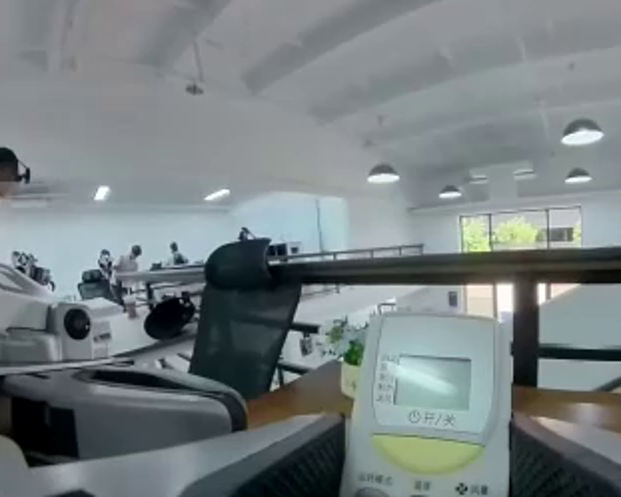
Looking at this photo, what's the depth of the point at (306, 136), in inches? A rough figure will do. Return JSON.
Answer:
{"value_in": 211}
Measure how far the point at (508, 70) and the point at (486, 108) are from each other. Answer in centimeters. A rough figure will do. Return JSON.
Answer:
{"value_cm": 85}
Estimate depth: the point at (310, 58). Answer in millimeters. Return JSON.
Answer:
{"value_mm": 3781}
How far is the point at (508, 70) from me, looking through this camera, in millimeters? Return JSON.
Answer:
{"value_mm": 3072}
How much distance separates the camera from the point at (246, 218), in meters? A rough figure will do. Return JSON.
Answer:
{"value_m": 6.42}
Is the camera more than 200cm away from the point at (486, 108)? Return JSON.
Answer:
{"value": true}
